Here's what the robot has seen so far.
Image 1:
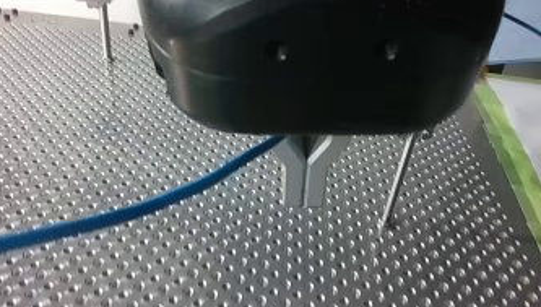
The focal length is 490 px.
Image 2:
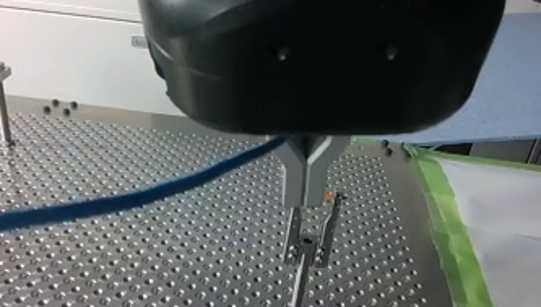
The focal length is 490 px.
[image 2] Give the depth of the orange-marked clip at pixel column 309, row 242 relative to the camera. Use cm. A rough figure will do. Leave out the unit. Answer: 34
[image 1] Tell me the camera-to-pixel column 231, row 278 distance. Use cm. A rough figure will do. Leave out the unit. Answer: 42
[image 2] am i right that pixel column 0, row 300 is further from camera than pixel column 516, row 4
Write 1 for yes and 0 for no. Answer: 0
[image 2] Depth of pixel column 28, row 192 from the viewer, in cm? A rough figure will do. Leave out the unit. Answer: 56
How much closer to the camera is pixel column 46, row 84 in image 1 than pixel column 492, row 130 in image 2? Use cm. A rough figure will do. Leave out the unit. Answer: 13
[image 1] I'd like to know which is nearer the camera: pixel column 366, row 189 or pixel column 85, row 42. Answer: pixel column 366, row 189
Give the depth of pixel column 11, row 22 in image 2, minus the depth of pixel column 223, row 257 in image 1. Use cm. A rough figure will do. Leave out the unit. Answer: 76
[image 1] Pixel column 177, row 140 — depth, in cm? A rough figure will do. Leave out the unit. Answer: 59
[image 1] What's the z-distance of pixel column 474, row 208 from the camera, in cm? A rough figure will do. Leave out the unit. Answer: 54
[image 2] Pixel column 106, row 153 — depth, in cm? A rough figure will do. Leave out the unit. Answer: 66
